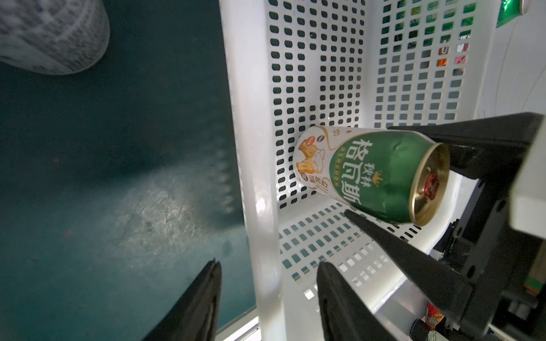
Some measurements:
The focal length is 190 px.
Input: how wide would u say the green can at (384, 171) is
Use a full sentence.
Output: The breadth of the green can at (384, 171) is about 2.3 inches.
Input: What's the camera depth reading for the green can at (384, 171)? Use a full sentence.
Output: In camera coordinates, the green can at (384, 171) has a depth of 4.8 inches.
